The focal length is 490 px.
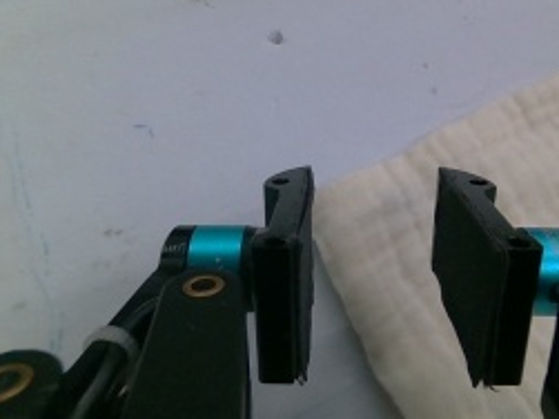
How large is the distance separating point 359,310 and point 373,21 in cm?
11.6

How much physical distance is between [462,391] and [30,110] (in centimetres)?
14.5

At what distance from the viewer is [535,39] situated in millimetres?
182

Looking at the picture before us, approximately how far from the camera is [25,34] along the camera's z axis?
16.8 centimetres

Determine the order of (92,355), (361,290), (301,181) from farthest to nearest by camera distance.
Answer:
(361,290) → (301,181) → (92,355)

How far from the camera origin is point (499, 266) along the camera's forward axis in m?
0.07

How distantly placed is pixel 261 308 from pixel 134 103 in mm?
102

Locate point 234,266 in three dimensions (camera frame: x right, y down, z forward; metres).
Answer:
(-0.007, 0.009, 0.081)

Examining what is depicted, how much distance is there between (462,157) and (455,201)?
7.0 centimetres

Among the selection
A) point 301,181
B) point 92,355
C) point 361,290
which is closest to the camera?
point 92,355

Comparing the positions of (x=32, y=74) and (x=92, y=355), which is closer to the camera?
(x=92, y=355)

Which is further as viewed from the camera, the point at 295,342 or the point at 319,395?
the point at 319,395

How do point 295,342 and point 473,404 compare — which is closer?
point 295,342

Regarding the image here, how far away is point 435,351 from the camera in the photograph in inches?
4.72

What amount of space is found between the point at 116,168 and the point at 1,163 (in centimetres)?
3.1

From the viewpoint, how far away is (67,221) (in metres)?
0.13

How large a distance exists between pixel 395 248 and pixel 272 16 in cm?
10.1

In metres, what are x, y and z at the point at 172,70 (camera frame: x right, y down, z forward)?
(-0.035, -0.047, 0.164)

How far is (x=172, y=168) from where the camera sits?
144mm

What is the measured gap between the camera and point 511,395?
11.5cm

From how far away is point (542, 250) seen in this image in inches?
2.67

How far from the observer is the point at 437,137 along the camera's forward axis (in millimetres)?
154

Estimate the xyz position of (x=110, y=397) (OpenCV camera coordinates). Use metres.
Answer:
(-0.021, 0.023, 0.064)
